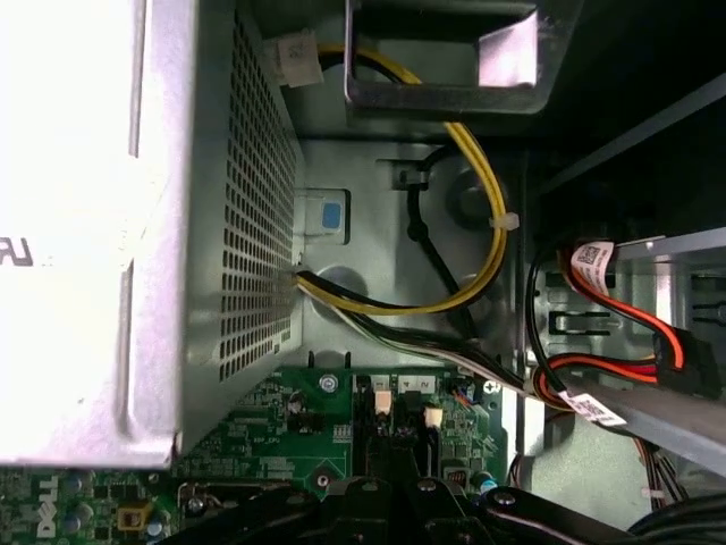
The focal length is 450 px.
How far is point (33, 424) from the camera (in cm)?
6.1
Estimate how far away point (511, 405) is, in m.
0.21
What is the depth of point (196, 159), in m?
0.07
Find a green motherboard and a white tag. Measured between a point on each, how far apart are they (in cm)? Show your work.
Green motherboard: at (288, 432), depth ≈ 20.1 cm
White tag: at (591, 258), depth ≈ 14.8 cm
Difference across the image ≈ 13.2 cm
Depth difference = 20.1 - 14.8 = 5.3 cm
Distance = √(difference across the image² + depth difference²) = √(13.2² + 5.3²) = 14.2 cm
